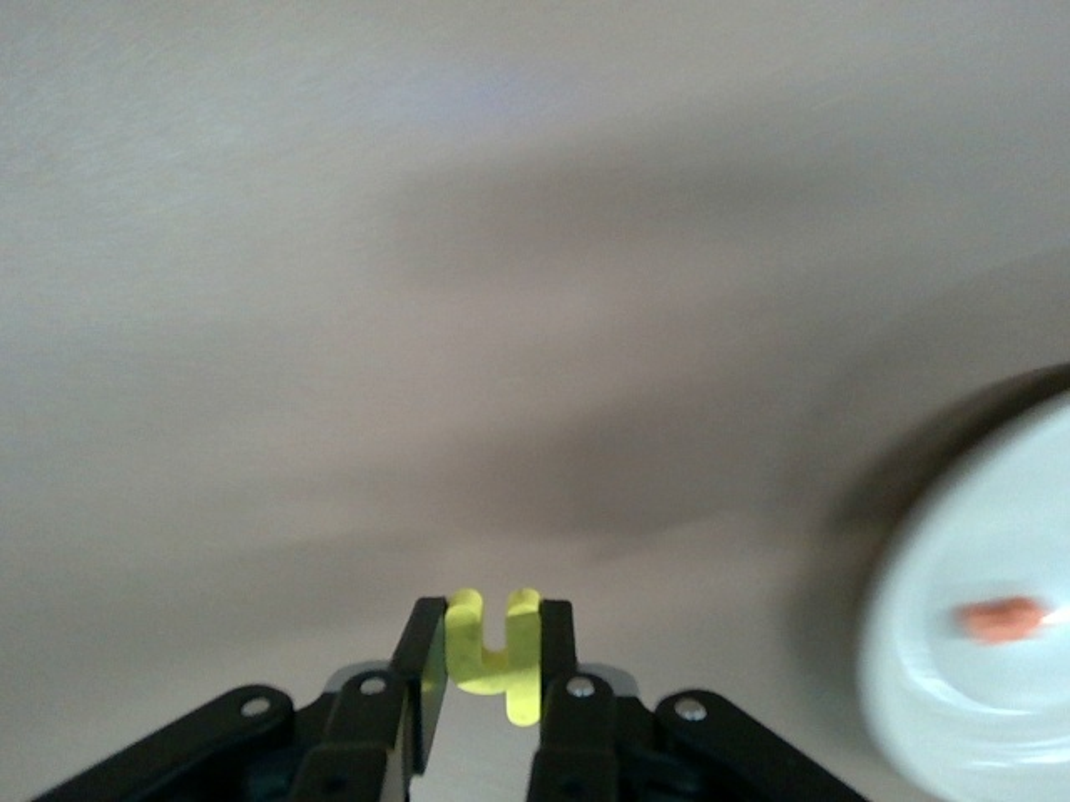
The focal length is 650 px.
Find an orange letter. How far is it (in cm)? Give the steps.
Location: (1002, 620)
Endpoints: (999, 598), (1006, 643)
Size in the image = √((1006 - 999)² + (643 - 598)²) = 46 px
Actual size ≈ 1.7 cm
Depth = focal length · actual size / size in the image = 650 · 1.7 / 46 = 24.0 cm
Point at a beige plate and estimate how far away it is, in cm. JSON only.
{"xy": [952, 717], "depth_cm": 26.1}
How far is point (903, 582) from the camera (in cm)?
22.8
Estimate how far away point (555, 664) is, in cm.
12.7
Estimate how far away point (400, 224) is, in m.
0.190
